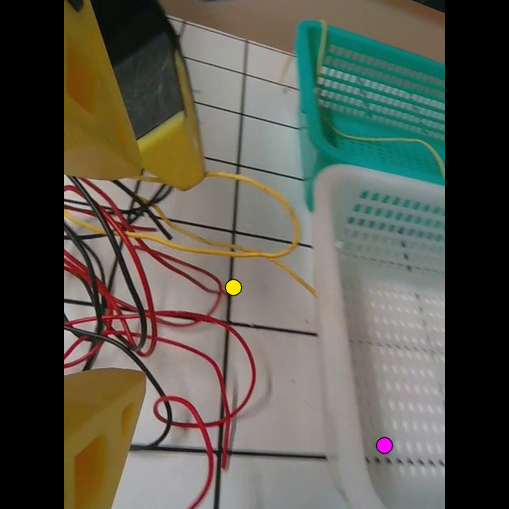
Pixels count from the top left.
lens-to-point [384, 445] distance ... 29.1cm.
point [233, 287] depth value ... 34.3cm.
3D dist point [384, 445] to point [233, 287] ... 17.9cm.
